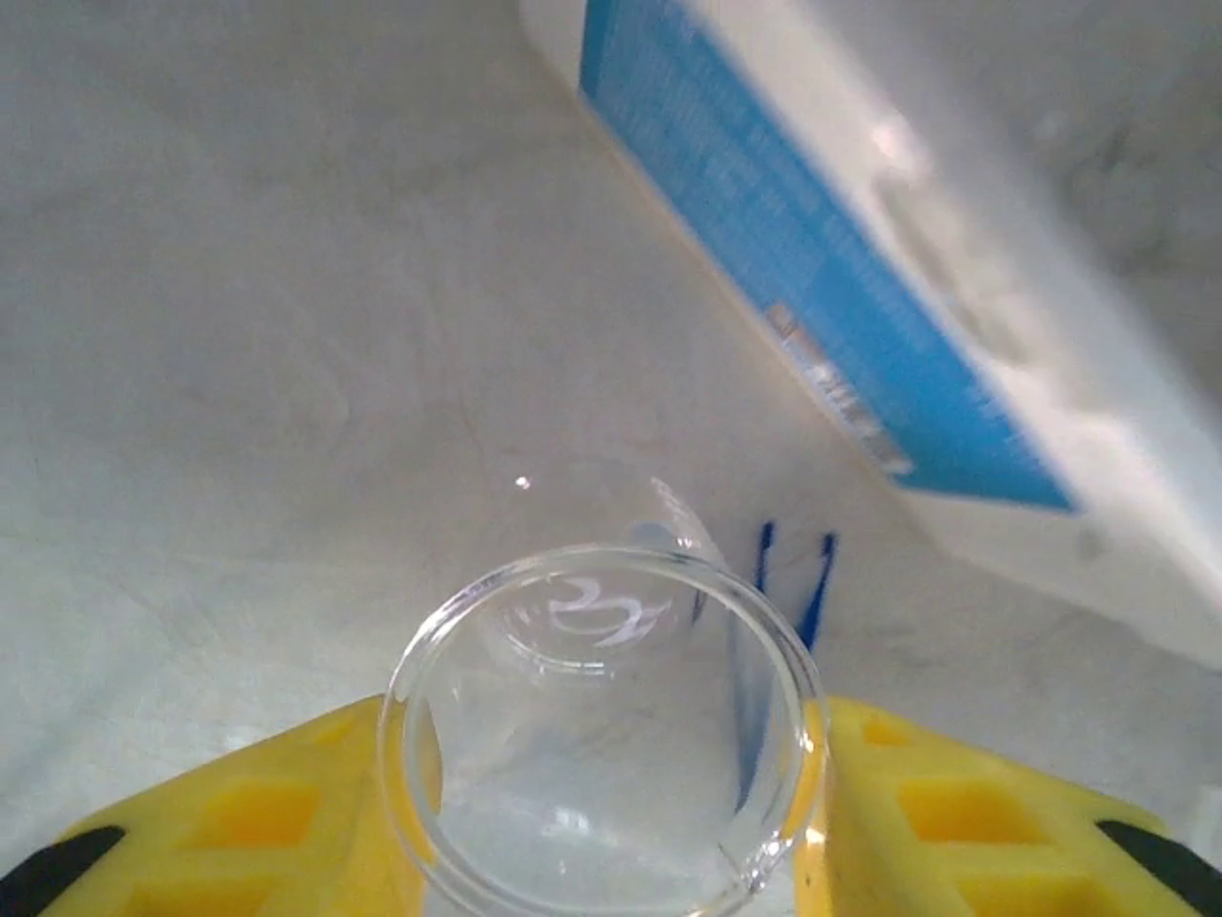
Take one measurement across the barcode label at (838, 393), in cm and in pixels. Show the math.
True size ≈ 7.3 cm
Edge pixels: (770, 308), (901, 473)
Size in the image = sqrt((901 - 770)^2 + (473 - 308)^2) = 211 px
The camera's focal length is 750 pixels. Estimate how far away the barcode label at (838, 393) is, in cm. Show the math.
Depth = focal length * true size / size in the image = 750 * 7.3 / 211 = 25.9 cm
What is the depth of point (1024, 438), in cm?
16.6
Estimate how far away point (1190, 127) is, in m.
0.299
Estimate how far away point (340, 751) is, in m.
0.078
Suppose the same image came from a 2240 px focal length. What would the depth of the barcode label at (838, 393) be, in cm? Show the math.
Depth = focal length * true size / size in the image = 2240 * 7.3 / 211 = 77.5 cm
